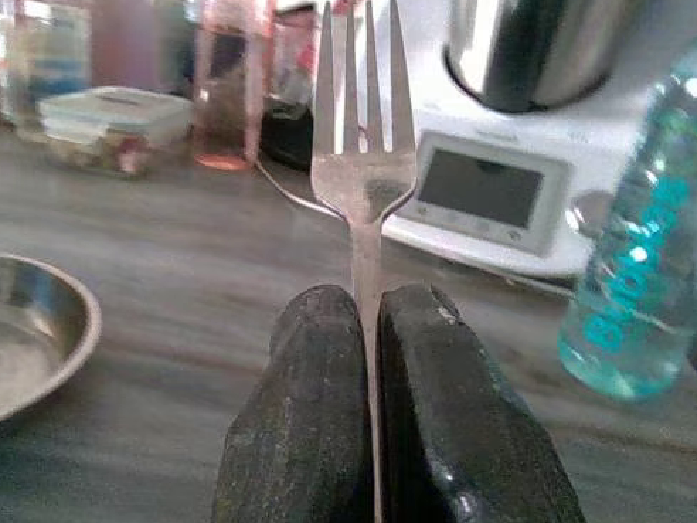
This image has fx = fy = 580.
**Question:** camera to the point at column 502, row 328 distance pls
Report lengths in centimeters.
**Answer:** 40.3 cm from the camera.

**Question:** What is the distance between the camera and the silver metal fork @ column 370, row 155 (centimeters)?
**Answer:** Maybe 12.9 cm.

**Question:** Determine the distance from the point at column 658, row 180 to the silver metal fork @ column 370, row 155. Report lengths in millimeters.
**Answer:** 236 mm

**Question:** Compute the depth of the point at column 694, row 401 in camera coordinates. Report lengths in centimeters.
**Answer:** I'd say 36.1 cm.

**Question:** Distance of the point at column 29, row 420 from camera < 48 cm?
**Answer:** Yes.

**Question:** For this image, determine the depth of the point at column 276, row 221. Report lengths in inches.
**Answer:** 20.1 in from the camera.

